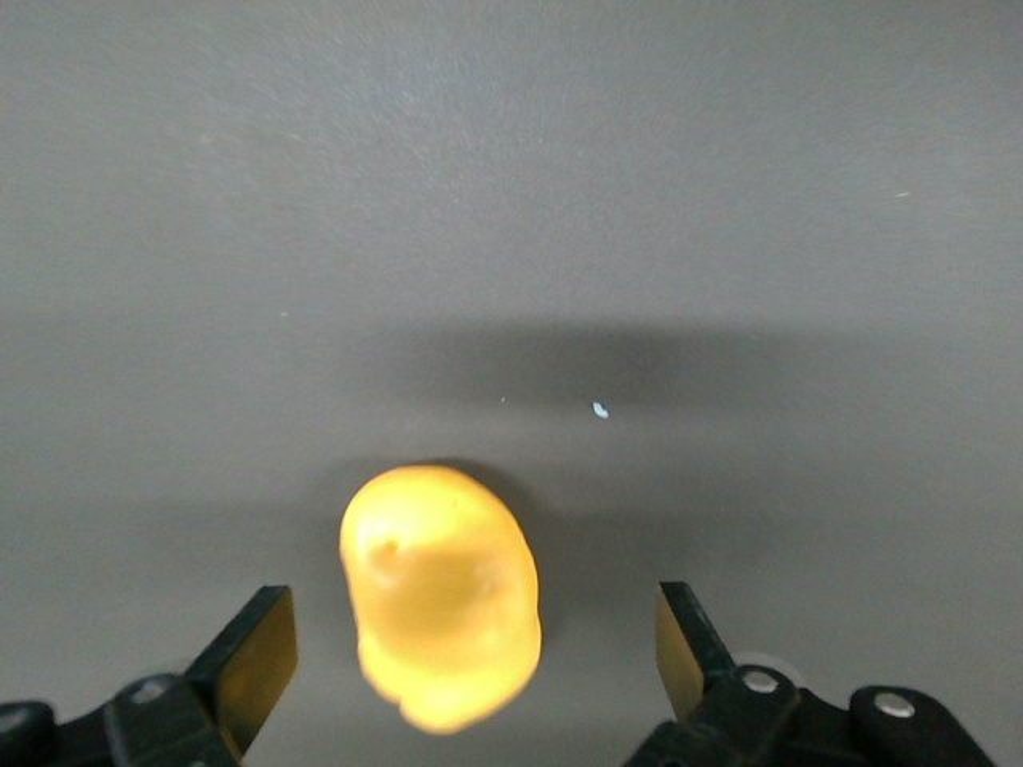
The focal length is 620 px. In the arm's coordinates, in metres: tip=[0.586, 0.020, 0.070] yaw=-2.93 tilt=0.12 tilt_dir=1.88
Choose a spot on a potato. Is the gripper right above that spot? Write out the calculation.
Potato: pixel (438, 596)
Where the gripper would land: (483, 551)
Gap right in the image ≈ -0.015 m
Gap up in the image ≈ -0.013 m
Image right, in the arm's axes = (cos(yaw), sin(yaw)) = (cos(-2.93), sin(-2.93)) = (-0.978, -0.210)
Image up, in the arm's axes = (-sin(yaw), cos(yaw)) = (0.210, -0.978)
Move = gap right × image right + gap up × image up = -0.015 × (-0.978, -0.210) + (-0.013) × (0.210, -0.978) = (0.012, 0.016) m
Goal = tip + move = (0.586, 0.020) + (0.012, 0.016) = (0.598, 0.036) m
Distance to move = √(0.012² + 0.016²) = 0.02000 m
Lined up (within 0.02 m)? 0.02000 ≥ 0.02, so no
